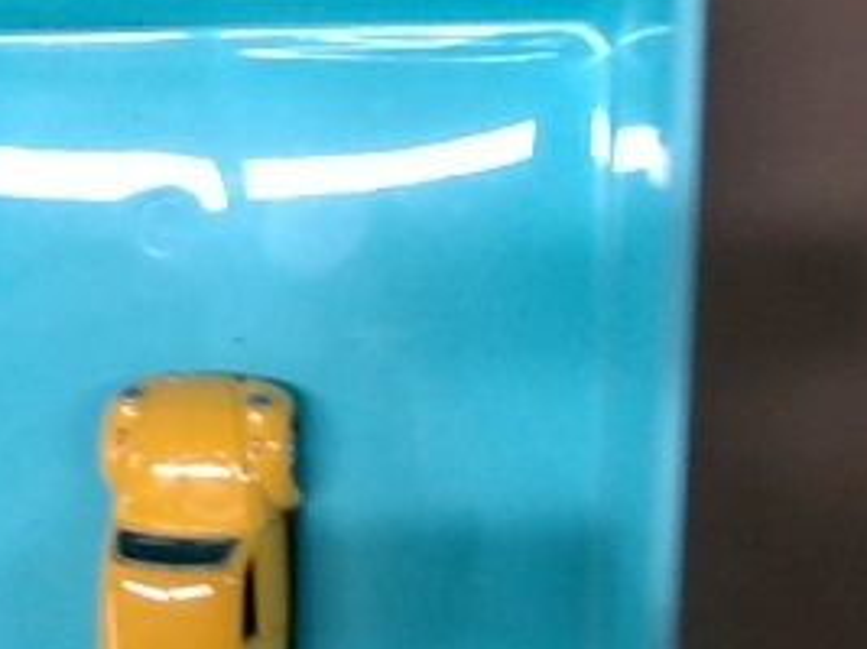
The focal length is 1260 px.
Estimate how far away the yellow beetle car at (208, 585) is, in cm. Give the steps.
Real span ~ 4.6 cm
Opposite edges: (102, 584), (291, 586)
Span in the image = sqrt((291 - 102)**2 + (586 - 584)**2) = 189 px
Distance from the camera = focal length * real span / span in the image = 1260 * 4.6 / 189 = 30.7 cm
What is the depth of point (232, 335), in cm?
32.0
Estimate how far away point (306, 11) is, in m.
0.295
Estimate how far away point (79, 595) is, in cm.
33.4
